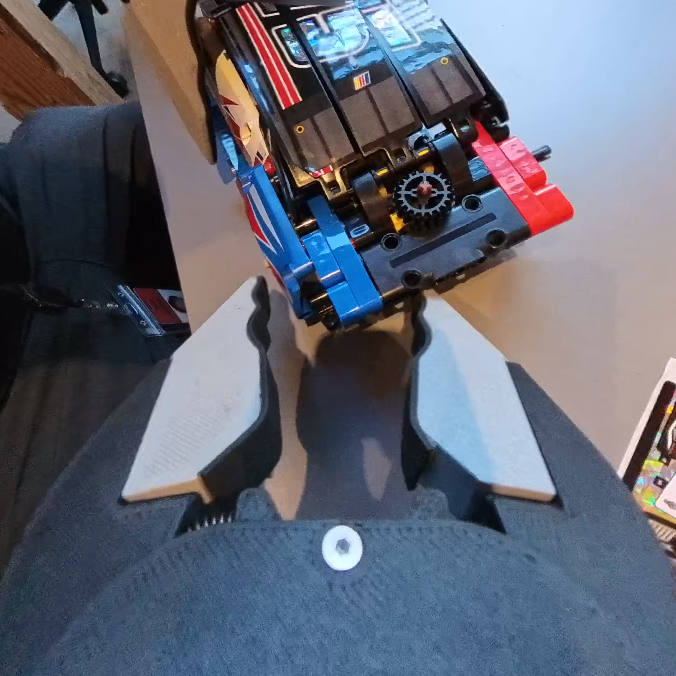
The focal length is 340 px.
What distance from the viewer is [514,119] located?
17.5 cm

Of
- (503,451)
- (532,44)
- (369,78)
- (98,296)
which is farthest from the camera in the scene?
(98,296)

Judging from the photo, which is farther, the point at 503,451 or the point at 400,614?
the point at 503,451

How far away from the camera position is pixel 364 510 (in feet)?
0.488

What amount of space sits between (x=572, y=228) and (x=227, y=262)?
17.7cm

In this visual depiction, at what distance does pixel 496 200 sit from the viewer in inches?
4.60

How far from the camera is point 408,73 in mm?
113

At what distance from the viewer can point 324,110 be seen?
113 millimetres

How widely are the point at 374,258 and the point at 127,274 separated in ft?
1.126

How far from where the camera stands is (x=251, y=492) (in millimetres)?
62

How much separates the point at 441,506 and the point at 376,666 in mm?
24

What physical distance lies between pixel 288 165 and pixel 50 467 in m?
0.299

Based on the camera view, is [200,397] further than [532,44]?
No

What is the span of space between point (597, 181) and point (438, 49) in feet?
0.353

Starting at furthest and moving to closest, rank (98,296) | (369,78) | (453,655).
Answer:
(98,296)
(369,78)
(453,655)

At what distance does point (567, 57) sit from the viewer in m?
0.178

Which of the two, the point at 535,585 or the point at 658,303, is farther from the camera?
the point at 658,303

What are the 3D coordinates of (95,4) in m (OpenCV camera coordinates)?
(-0.901, -1.239, 1.173)

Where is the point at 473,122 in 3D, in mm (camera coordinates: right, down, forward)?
(49, -79, 117)

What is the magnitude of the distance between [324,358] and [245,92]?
11.7 centimetres

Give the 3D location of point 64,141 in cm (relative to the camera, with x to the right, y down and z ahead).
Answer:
(-29.6, -21.3, 35.2)

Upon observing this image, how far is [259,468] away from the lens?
0.074 metres

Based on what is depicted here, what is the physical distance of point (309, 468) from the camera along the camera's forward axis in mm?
156
